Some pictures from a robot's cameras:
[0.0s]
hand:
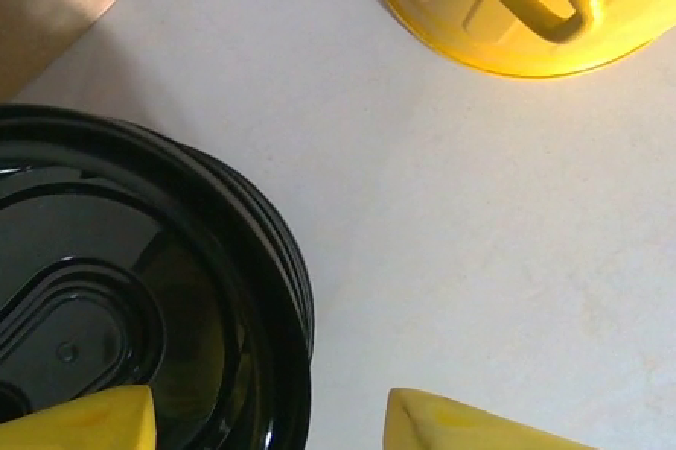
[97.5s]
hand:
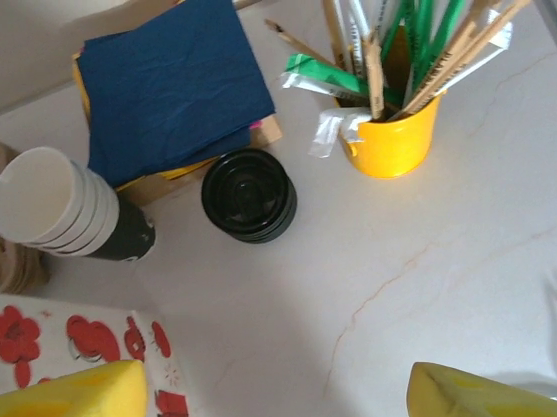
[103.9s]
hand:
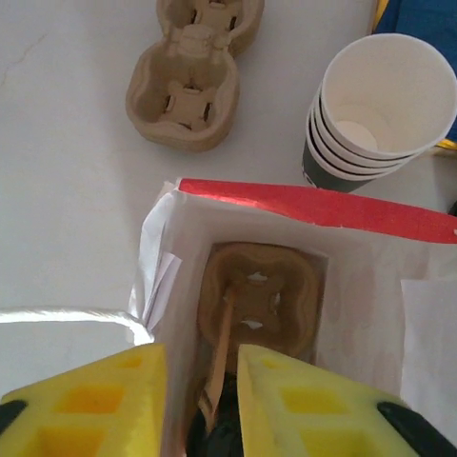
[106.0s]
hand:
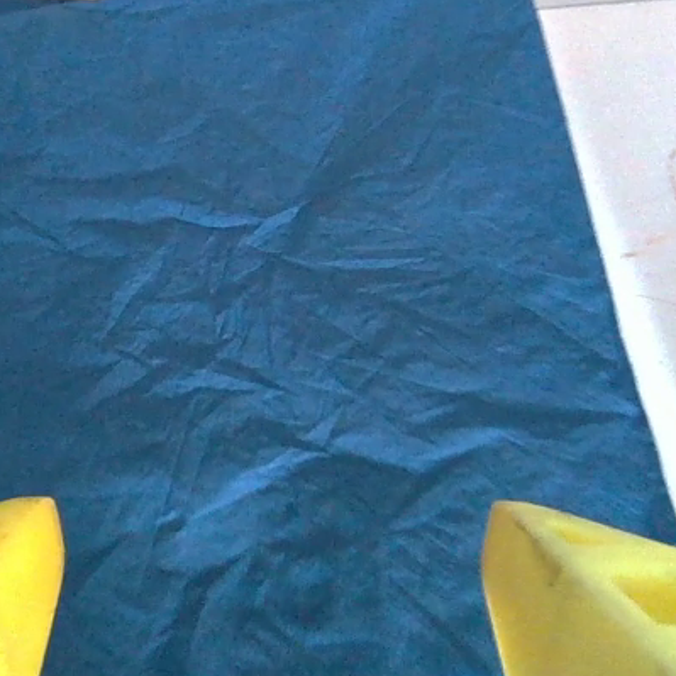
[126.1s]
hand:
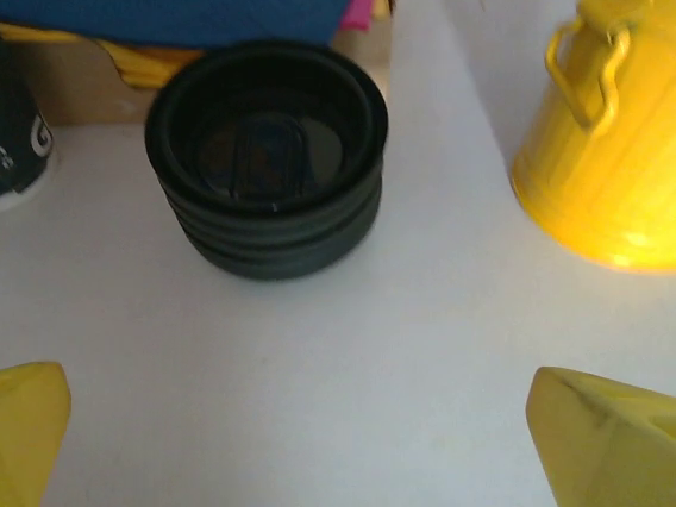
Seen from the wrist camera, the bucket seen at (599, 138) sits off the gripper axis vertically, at 2.5 cm up.
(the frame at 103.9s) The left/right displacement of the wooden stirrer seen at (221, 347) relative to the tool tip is 1.8 cm right.
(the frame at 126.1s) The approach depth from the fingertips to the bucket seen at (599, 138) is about 9.0 cm.
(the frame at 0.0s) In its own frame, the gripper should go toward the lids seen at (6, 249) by 5.0 cm left and 1.4 cm up.
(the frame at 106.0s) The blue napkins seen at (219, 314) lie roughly 8.7 cm from the fingertips.
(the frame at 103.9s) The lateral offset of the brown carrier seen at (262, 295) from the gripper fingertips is 6.2 cm right.
